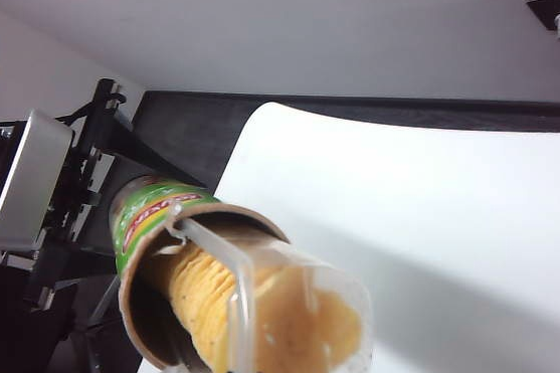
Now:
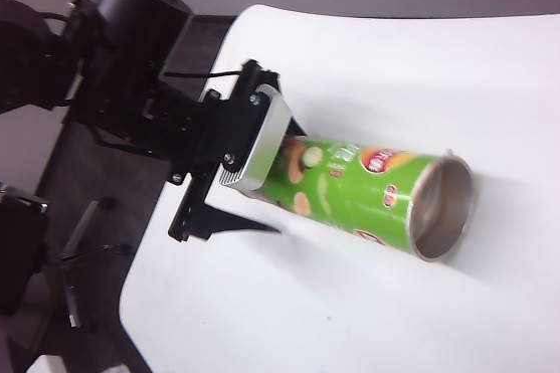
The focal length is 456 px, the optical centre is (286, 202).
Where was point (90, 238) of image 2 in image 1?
[117, 305]
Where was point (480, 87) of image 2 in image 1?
[474, 200]
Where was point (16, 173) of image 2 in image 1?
hidden
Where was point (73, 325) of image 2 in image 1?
out of view
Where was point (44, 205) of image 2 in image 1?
hidden
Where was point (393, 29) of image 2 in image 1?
[393, 136]
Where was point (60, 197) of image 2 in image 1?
hidden
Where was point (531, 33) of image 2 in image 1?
[521, 150]
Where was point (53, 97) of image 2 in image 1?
moved
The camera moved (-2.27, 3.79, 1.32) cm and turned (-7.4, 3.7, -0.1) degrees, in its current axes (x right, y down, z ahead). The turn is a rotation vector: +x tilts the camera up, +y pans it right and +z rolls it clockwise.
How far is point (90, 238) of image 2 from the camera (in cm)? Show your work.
Match in image 1: (117, 305)
Lens distortion: small
Without the rotation = (117, 305) rotated by (7.4, -3.7, 0.1) degrees = (86, 246)
Shift in y = 246 - 238 = 8 px, too small to triangulate
Depth by eye ~ 232.3 cm
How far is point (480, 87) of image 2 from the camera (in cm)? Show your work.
Match in image 1: (474, 200)
Lens distortion: small
Without the rotation = (474, 200) rotated by (7.4, -3.7, 0.1) degrees = (442, 142)
Shift in y = 142 - 87 = 55 px
Pixels from centre = 142 - 202 = -60 px
Depth = (focal length * move down - pixels from centre * move ahead) / shift = (456 * 3.79 - (-60) * 1.32) / 55 = (1728.24 - (-79.2)) / 55 = 1807.44 / 55 = 32.9 cm
